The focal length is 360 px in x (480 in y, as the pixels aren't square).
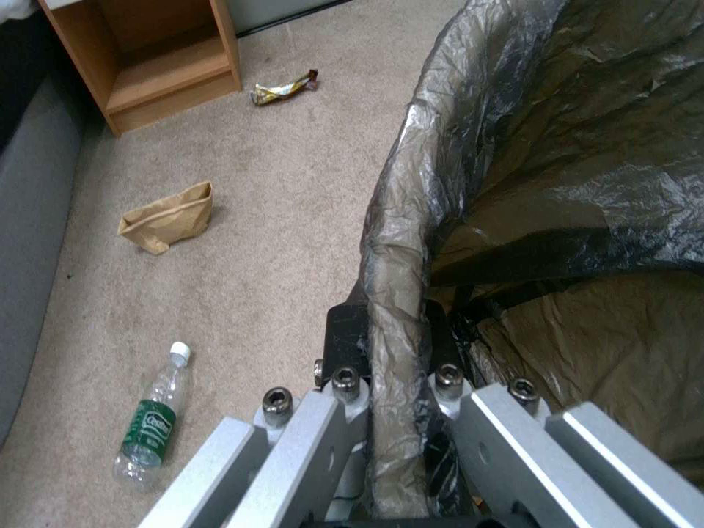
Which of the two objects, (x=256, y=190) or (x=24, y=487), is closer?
(x=24, y=487)

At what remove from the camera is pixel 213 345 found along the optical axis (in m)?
0.64

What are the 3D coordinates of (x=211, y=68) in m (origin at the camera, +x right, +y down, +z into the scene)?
(-0.433, -0.462, 1.107)

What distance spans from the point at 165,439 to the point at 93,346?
0.26 m

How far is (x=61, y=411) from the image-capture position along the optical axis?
2.048 feet

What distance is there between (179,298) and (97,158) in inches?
22.88

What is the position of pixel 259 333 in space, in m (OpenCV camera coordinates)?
(-0.161, 0.090, 0.636)

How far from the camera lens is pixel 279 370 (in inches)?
23.05

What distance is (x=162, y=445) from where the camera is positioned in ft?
1.76

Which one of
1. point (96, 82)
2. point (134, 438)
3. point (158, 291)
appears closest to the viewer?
point (134, 438)

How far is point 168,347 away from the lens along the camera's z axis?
657mm

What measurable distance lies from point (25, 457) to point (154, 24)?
3.555 ft

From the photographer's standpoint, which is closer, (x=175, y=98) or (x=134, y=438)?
(x=134, y=438)

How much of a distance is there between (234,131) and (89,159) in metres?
0.45

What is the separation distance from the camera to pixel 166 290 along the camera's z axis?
28.50 inches

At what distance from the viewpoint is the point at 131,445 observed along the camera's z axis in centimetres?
52.4

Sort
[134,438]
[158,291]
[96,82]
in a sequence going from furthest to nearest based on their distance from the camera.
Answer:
[96,82] → [158,291] → [134,438]

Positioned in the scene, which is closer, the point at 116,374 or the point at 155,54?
the point at 116,374

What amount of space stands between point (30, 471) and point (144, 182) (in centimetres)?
54.3

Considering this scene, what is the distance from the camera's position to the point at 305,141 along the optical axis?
0.90m

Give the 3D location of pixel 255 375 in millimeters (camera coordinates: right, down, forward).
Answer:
(-158, 136, 592)

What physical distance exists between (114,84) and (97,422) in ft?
3.01

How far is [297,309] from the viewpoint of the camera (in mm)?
643
